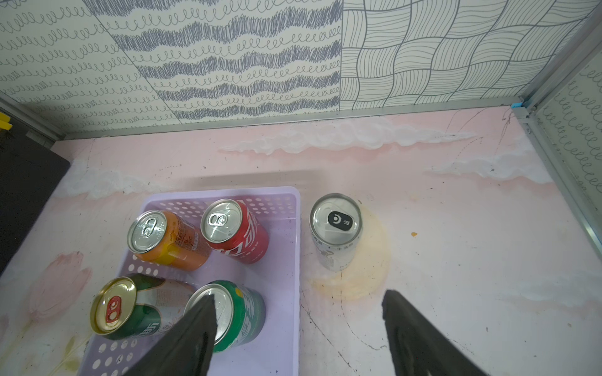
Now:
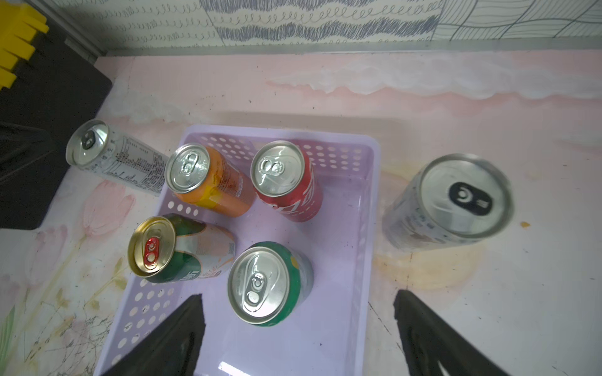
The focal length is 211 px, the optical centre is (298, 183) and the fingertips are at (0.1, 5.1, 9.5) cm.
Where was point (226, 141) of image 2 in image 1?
[182, 204]
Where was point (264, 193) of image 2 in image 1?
[212, 241]
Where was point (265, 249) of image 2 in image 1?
[213, 286]
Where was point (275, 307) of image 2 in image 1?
[221, 332]
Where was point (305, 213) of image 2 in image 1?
[252, 254]
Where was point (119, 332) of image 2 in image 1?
out of view
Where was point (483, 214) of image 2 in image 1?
[348, 229]
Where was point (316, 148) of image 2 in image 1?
[256, 200]
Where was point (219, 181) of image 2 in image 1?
[175, 238]
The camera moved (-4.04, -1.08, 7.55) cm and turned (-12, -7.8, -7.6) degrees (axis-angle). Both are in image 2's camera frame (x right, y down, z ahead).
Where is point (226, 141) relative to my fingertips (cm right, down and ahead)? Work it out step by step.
Match in image 1: (182, 204)
Lens distortion: small
Without the rotation = (182, 204) rotated by (12, 7.8, 7.6) degrees = (217, 147)
Disparity in x = 217 - 226 = -9 px, too small to triangulate
Estimated depth ≈ 28.9 cm
Right of the camera ≈ -9.8 cm
Down from the camera ≈ -5.5 cm
Offset = (right, down, depth) - fingertips = (-9.8, -5.5, 28.9) - (0.1, 5.1, 9.5) = (-9.9, -10.6, 19.4) cm
Between the fingers? no
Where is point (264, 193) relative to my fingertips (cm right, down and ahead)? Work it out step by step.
Match in image 1: (212, 241)
Lens distortion: small
Without the rotation = (212, 241) rotated by (12, 7.8, 7.6) degrees = (242, 185)
Disparity in x = 242 - 264 = -22 px
Pixels from centre = 242 - 298 = -56 px
Depth = (focal length · move right - pixels from centre · move ahead) / disparity = (211 · (-4.04) - (-56) · 7.55) / (-22) = (-852.44 - (-422.8)) / (-22) = -429.64 / (-22) = 19.5 cm
Right of the camera = (x - centre x) · depth / focal length = (264 - 298) · 19.5 / 211 = -3.1 cm
Down from the camera = (y - centre y) · depth / focal length = (193 - 183) · 19.5 / 211 = 0.9 cm
Offset = (right, down, depth) - fingertips = (-3.1, 0.9, 19.5) - (0.1, 5.1, 9.5) = (-3.2, -4.2, 10.0) cm
Between the fingers? no
